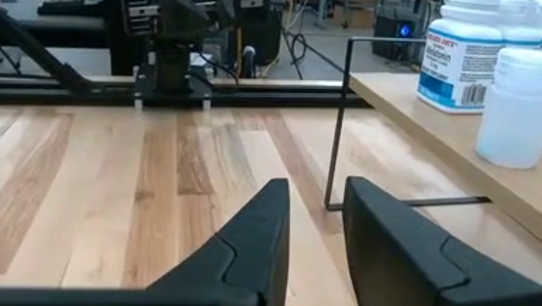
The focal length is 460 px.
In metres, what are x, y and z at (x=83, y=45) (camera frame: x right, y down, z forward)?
(-0.437, -0.250, 1.057)

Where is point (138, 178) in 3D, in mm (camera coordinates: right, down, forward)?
(-147, 27, 513)

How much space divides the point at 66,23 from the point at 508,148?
105.2 cm

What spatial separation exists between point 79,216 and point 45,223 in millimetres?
29

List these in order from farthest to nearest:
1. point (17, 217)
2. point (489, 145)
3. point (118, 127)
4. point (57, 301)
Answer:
point (118, 127) > point (17, 217) > point (489, 145) > point (57, 301)

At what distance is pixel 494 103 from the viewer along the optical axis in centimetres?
25.2

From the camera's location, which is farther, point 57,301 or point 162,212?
point 162,212

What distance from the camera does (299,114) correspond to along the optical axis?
74.5 cm

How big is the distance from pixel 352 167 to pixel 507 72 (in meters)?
0.346

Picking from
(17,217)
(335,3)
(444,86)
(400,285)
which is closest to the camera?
(400,285)

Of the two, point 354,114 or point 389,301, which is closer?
point 389,301

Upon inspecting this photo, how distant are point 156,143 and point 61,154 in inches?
4.52

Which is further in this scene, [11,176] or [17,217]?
[11,176]

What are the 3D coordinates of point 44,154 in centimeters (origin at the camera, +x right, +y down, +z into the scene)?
(-26.9, 0.1, 54.7)

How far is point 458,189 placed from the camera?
54.4 cm

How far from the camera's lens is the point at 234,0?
0.552 m

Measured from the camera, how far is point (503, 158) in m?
0.253

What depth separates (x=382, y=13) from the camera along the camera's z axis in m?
3.920

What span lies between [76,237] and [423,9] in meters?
3.882

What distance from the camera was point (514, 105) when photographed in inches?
9.48

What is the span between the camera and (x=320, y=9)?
3.956 metres

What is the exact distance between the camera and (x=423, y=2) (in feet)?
12.284

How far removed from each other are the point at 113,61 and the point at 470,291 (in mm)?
1059
